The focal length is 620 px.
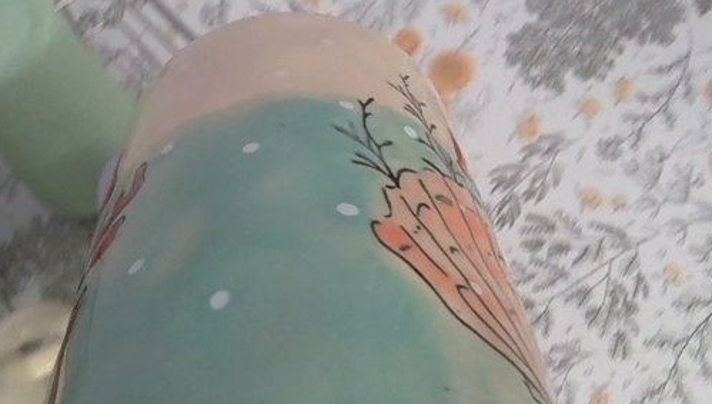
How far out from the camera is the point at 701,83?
0.467m

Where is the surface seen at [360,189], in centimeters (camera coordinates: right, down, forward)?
(0.0, -0.2, 8.9)

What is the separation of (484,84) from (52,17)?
0.956 feet

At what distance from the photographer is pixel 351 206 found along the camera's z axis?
86mm

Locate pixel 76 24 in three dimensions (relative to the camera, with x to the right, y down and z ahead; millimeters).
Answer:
(-211, -134, 455)

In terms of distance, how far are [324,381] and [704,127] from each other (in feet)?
1.523

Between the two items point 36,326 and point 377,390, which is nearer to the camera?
point 377,390

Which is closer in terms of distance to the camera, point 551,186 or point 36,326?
point 36,326

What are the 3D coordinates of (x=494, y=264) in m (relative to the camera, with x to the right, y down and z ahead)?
(0.021, 0.010, 0.098)

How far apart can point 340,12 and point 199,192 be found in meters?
0.406

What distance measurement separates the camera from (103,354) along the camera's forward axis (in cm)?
7.2

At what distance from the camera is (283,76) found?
0.118 m

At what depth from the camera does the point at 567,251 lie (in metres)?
0.413

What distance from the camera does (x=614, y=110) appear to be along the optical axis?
455 mm

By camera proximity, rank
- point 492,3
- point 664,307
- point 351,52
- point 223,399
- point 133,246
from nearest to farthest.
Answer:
point 223,399 → point 133,246 → point 351,52 → point 664,307 → point 492,3

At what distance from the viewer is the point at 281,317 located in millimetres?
68

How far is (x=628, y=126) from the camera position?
0.450 m

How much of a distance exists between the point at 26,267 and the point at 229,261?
14.56 inches

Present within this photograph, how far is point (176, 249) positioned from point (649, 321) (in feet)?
1.266

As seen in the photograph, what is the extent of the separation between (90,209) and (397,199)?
32.9 centimetres

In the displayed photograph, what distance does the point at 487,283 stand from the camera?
88mm

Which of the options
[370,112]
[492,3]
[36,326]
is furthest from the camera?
[492,3]

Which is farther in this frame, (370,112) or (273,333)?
(370,112)
